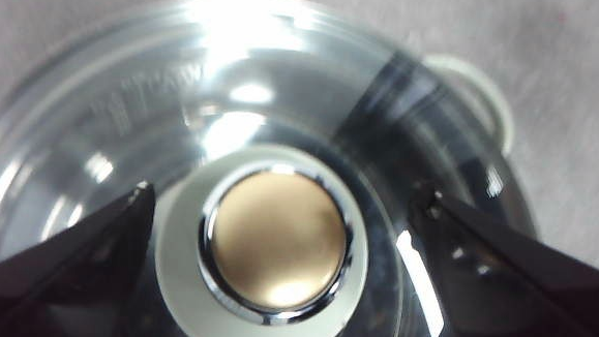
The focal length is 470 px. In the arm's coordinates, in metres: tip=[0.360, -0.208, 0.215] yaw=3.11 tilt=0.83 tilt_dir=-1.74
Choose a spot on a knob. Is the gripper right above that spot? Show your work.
Knob: at (275, 251)
Spot straight below the gripper: (281, 203)
Gap right in the picture: about -0.002 m
Gap up in the picture: about -0.013 m
Picture right, in the arm's axes = (cos(yaw), sin(yaw)) = (cos(3.11), sin(3.11)) = (-1.000, 0.032)
Picture up, in the arm's axes = (-sin(yaw), cos(yaw)) = (-0.032, -1.000)
Move = gap right * picture right + gap up * picture up = -0.002 * (-1.000, 0.032) + (-0.013) * (-0.032, -1.000) = (0.002, 0.013) m
New position = tip + move = (0.360, -0.208) + (0.002, 0.013) = (0.362, -0.195) m
Length of the move = sqrt(0.002^2 + 0.013^2) = 0.013 m
Lined up (within 0.02 m)? 0.013 < 0.02, so yes
